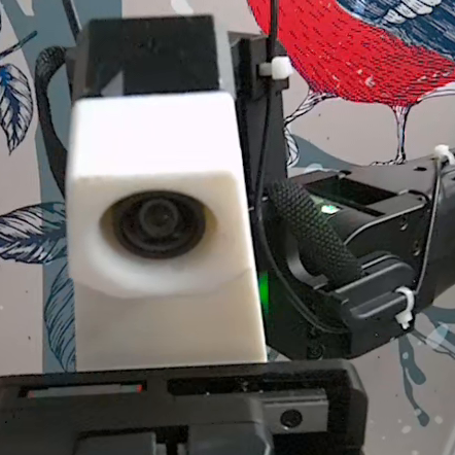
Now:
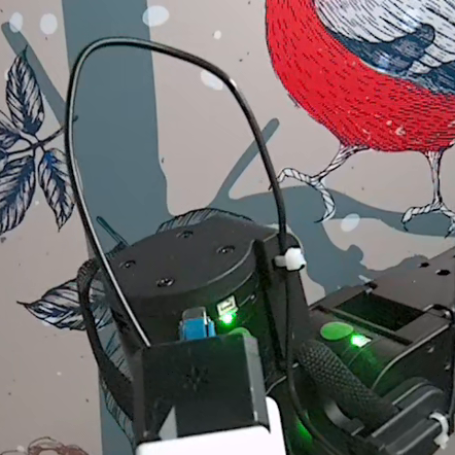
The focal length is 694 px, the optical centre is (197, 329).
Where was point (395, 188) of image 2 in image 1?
[360, 141]
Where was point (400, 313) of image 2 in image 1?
moved
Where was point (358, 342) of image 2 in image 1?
moved
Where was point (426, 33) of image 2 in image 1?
out of view
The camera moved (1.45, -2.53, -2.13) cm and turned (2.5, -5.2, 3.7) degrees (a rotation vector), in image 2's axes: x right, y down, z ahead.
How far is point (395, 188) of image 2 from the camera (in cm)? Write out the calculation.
Same point in image 1: (360, 141)
Lens distortion: small, but non-square pixels can throw off triangulation
Estimated depth: about 71.7 cm
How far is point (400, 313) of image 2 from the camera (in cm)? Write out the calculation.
Same point in image 1: it moved, so can't triangulate
Estimated depth: about 35.1 cm
